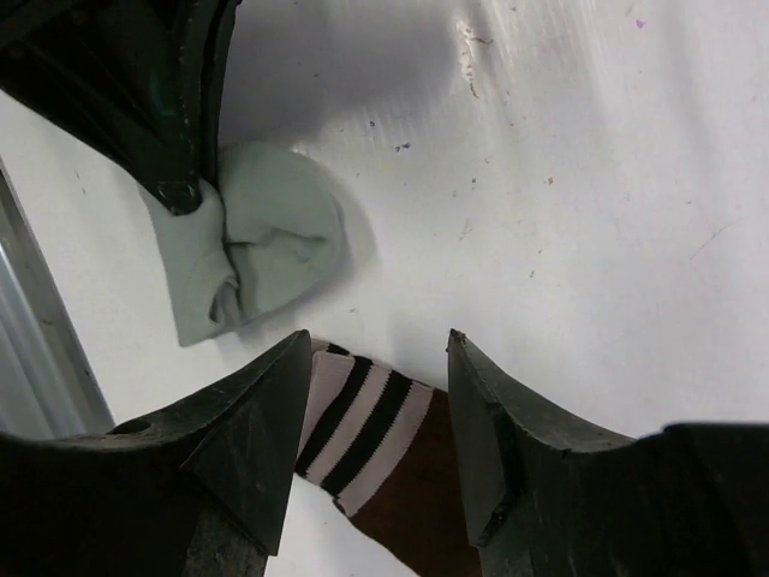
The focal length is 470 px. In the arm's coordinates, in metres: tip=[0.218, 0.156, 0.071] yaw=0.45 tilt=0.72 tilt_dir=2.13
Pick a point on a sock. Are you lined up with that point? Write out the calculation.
Sock: pixel (377, 439)
Spot straight below the gripper: (398, 303)
Error right in the picture ≈ -0.009 m
Error up in the picture ≈ -0.061 m
Picture right, in the arm's axes = (cos(yaw), sin(yaw)) = (cos(0.45), sin(0.45)) = (0.900, 0.435)
Picture up, in the arm's axes = (-sin(yaw), cos(yaw)) = (-0.435, 0.900)
Move = error right · picture right + error up · picture up = -0.009 · (0.900, 0.435) + (-0.061) · (-0.435, 0.900) = (0.018, -0.059) m
New position = tip + move = (0.218, 0.156) + (0.018, -0.059) = (0.236, 0.097) m
Distance to move = √(0.018² + (-0.059)²) = 0.062 m
Lined up (within 0.02 m)? 0.062 ≥ 0.02, so no
